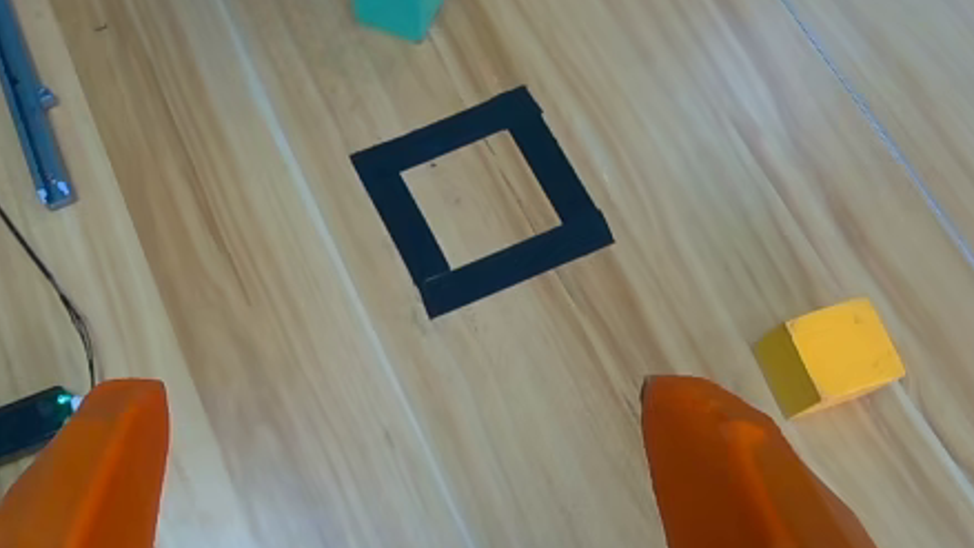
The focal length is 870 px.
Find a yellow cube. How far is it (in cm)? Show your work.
Pixel: (833, 353)
Opposite edges: (811, 314), (846, 401)
Size in pixels = √((846 - 811)² + (401 - 314)²) = 94 px
True size ≈ 4.0 cm
Distance = focal length × true size / size in pixels = 870 × 4.0 / 94 = 37.0 cm
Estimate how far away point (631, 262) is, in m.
0.43
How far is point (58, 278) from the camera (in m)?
0.45
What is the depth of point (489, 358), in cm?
42.3
